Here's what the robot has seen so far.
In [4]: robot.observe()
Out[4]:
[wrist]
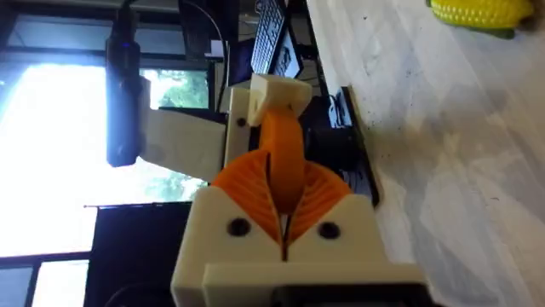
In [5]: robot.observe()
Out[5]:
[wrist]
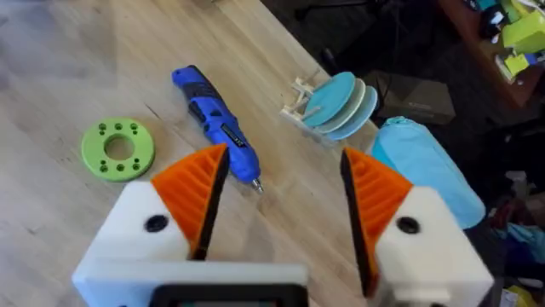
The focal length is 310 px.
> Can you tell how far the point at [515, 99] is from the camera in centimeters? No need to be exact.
117 centimeters.
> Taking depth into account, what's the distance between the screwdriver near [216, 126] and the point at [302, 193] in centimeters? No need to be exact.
20 centimeters.
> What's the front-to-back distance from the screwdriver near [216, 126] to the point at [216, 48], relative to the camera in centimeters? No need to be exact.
9 centimeters.
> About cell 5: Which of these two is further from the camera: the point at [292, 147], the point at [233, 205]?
The point at [292, 147].
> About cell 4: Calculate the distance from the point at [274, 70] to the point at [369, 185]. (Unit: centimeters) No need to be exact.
76 centimeters.
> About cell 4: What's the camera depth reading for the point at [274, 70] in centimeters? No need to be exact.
109 centimeters.
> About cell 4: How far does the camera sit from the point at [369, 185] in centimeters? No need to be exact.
42 centimeters.
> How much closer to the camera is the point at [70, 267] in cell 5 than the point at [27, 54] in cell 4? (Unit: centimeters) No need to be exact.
246 centimeters.
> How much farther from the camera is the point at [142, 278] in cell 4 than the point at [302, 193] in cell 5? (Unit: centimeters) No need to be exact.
117 centimeters.
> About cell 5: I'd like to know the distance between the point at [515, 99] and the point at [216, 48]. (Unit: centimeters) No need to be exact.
117 centimeters.
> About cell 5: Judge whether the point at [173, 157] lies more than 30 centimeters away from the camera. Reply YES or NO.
YES.
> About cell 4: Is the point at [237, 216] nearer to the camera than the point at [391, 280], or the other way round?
The point at [391, 280].
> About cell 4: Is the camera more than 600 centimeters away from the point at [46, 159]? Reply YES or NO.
NO.
